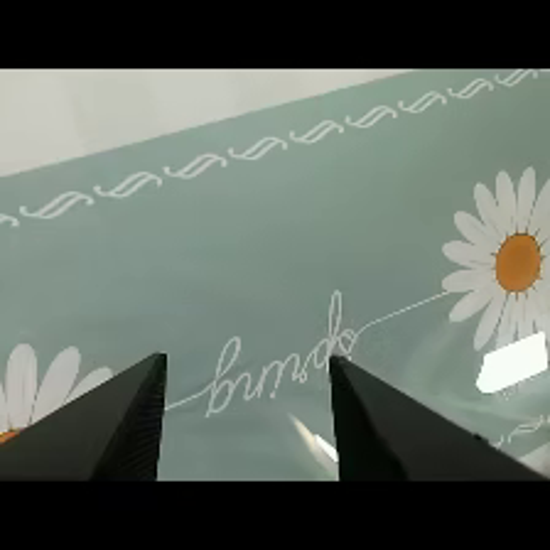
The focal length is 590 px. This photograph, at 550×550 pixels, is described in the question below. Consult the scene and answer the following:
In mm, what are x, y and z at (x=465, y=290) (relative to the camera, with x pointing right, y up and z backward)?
(132, -4, -374)

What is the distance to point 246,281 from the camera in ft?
1.044

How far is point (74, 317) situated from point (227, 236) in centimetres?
8.7

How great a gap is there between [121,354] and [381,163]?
0.180m

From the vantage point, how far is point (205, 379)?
0.316 metres

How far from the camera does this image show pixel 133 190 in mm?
291

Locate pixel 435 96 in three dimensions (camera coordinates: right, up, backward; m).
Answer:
(0.106, 0.111, -0.347)

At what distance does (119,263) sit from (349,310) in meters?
0.136

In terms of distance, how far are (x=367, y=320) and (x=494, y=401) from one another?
120mm

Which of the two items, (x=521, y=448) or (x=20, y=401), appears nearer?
(x=20, y=401)

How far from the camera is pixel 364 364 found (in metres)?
0.353

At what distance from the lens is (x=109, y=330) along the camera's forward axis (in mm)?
294

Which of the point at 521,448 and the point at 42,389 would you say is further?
the point at 521,448

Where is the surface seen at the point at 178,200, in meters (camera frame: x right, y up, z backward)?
(-0.040, 0.043, -0.299)

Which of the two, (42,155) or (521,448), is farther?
(521,448)

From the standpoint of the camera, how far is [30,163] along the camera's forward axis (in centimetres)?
27.2

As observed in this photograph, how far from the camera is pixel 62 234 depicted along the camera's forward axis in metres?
0.281

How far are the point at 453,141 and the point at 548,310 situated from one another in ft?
0.458

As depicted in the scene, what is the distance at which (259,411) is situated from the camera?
13.02 inches

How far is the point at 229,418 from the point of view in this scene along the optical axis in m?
0.325

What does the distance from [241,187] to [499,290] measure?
0.622 feet
